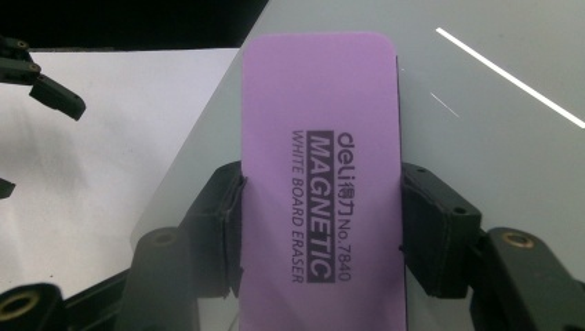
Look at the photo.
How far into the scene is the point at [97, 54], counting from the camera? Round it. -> approx. 41 cm
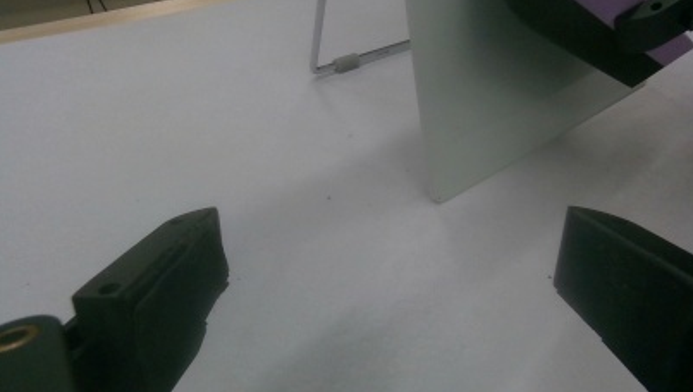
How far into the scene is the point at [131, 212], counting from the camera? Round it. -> approx. 18 cm
